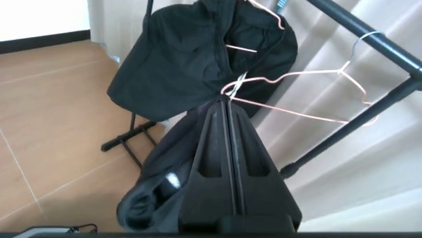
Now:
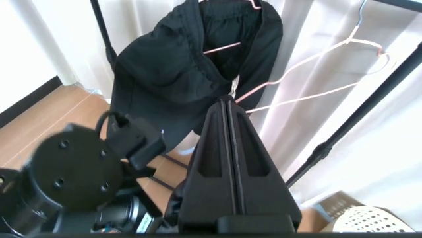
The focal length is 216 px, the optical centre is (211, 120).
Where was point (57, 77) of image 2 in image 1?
[88, 30]
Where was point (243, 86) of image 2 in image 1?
[244, 92]
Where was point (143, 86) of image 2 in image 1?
[164, 47]
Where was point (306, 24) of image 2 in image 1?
[316, 59]
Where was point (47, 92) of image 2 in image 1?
[73, 40]
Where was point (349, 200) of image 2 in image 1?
out of view
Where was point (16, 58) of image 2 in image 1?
out of view
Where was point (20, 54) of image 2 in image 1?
out of view
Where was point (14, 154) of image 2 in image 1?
[17, 77]
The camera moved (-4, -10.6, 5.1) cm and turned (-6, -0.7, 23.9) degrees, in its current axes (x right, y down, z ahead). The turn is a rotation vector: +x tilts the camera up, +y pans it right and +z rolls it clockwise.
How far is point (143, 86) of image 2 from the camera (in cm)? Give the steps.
Match in image 1: (164, 47)
Lens distortion: small
With the camera's turn undone = (164, 47) rotated by (6, 0.7, -23.9) degrees = (134, 48)
Parallax in y = 48 - 86 = -38 px
Pixels from centre = 48 - 120 = -72 px
Depth = (focal length * move down - pixels from centre * move ahead) / parallax = (216 * (-10.6) - (-72) * 5.1) / (-38) = (-2289.6 - (-367.2)) / (-38) = -1922.4 / (-38) = 50.6 cm
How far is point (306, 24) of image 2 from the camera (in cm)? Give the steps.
Match in image 1: (316, 59)
Lens distortion: small
With the camera's turn undone = (316, 59) rotated by (6, 0.7, -23.9) degrees = (284, -7)
Parallax in y = -7 - 24 = -31 px
Pixels from centre = -7 - 120 = -127 px
Depth = (focal length * move down - pixels from centre * move ahead) / parallax = (216 * (-10.6) - (-127) * 5.1) / (-31) = (-2289.6 - (-647.7)) / (-31) = -1641.9 / (-31) = 53.0 cm
